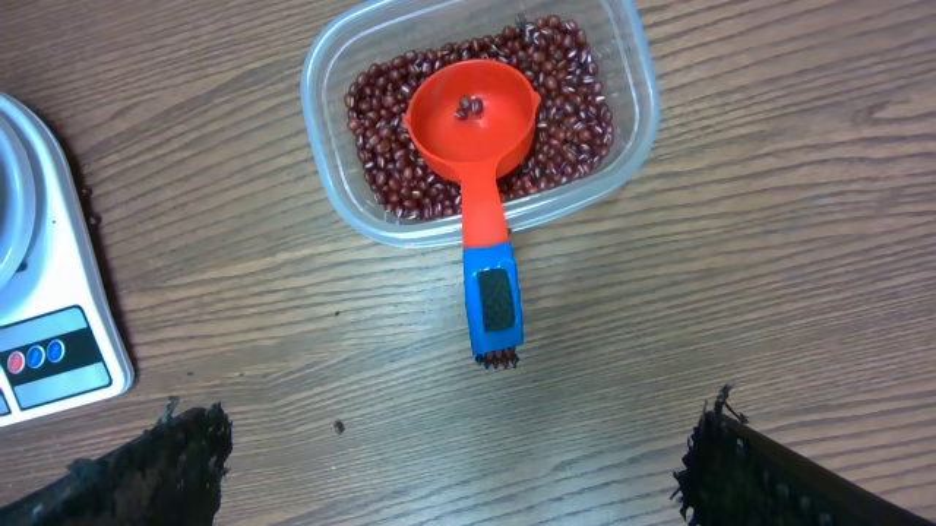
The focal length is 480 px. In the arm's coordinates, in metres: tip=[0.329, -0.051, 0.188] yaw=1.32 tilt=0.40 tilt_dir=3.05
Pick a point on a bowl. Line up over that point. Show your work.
Bowl: pixel (385, 28)
Where the gripper would land: (481, 337)
Offset right in the image ~ -0.049 m
Offset up in the image ~ 0.142 m
Image right, in the arm's axes = (cos(yaw), sin(yaw)) = (cos(1.32), sin(1.32)) = (0.248, 0.969)
Image up, in the arm's axes = (-sin(yaw), cos(yaw)) = (-0.969, 0.248)
Move = offset right * image right + offset up * image up = -0.049 * (0.248, 0.969) + 0.142 * (-0.969, 0.248) = (-0.150, -0.012) m
New position = tip + move = (0.329, -0.051) + (-0.150, -0.012) = (0.179, -0.063) m
Length of the move = sqrt((-0.150)**2 + (-0.012)**2) = 0.150 m
Already lined up (within 0.02 m)? 0.150 >= 0.02, so no
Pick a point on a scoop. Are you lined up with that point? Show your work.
Scoop: pixel (473, 148)
Where the gripper would land: (481, 337)
Offset right in the image ~ -0.008 m
Offset up in the image ~ 0.090 m
Image right, in the arm's axes = (cos(yaw), sin(yaw)) = (cos(1.32), sin(1.32)) = (0.248, 0.969)
Image up, in the arm's axes = (-sin(yaw), cos(yaw)) = (-0.969, 0.248)
Move = offset right * image right + offset up * image up = -0.008 * (0.248, 0.969) + 0.090 * (-0.969, 0.248) = (-0.089, 0.015) m
New position = tip + move = (0.329, -0.051) + (-0.089, 0.015) = (0.240, -0.036) m
Length of the move = sqrt((-0.089)**2 + 0.015**2) = 0.090 m
Lined up (within 0.02 m)? 0.090 >= 0.02, so no
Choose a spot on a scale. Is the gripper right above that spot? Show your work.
Scale: pixel (66, 370)
Where the gripper would land: (481, 337)
Offset right in the image ~ -0.267 m
Offset up in the image ~ -0.044 m
Image right, in the arm's axes = (cos(yaw), sin(yaw)) = (cos(1.32), sin(1.32)) = (0.248, 0.969)
Image up, in the arm's axes = (-sin(yaw), cos(yaw)) = (-0.969, 0.248)
Move = offset right * image right + offset up * image up = -0.267 * (0.248, 0.969) + (-0.044) * (-0.969, 0.248) = (-0.024, -0.270) m
New position = tip + move = (0.329, -0.051) + (-0.024, -0.270) = (0.305, -0.321) m
Length of the move = sqrt((-0.024)**2 + (-0.270)**2) = 0.271 m
Lined up (within 0.02 m)? 0.271 >= 0.02, so no
